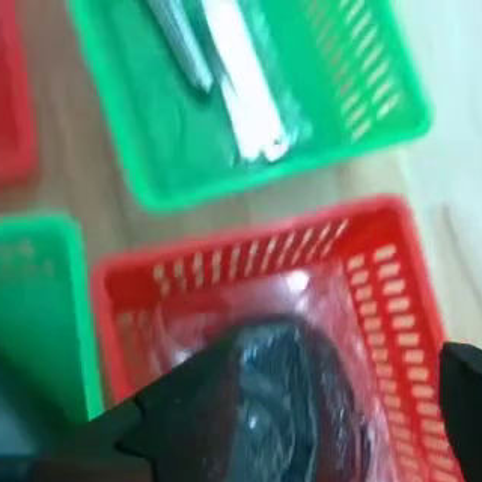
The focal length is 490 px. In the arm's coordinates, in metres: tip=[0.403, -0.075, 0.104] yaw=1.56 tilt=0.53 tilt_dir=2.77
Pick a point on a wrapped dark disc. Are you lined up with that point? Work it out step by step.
Wrapped dark disc: pixel (291, 414)
Where the gripper would land: (277, 350)
Error right in the image ≈ 0.005 m
Error up in the image ≈ -0.024 m
Image right, in the arm's axes = (cos(yaw), sin(yaw)) = (cos(1.56), sin(1.56)) = (0.011, 1.000)
Image up, in the arm's axes = (-sin(yaw), cos(yaw)) = (-1.000, 0.011)
Move = error right · image right + error up · image up = 0.005 · (0.011, 1.000) + (-0.024) · (-1.000, 0.011) = (0.024, 0.005) m
Target = tip + move = (0.403, -0.075) + (0.024, 0.005) = (0.427, -0.070) m
Distance to move = √(0.024² + 0.005²) = 0.025 m
Lined up (within 0.02 m)? 0.025 ≥ 0.02, so no
